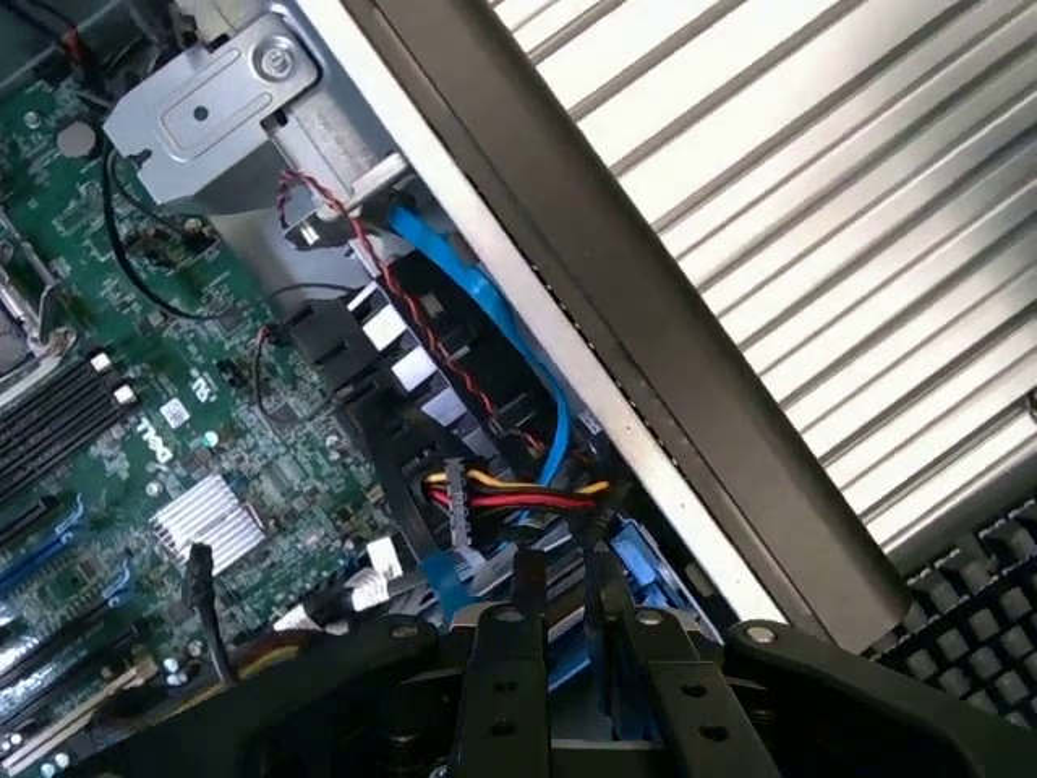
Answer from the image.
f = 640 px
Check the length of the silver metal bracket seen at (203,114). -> 81mm
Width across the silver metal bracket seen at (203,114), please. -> 50mm
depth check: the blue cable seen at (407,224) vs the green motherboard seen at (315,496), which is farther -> the green motherboard
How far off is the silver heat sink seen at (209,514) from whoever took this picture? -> 334mm
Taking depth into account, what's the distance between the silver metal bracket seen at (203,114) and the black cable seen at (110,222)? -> 103mm
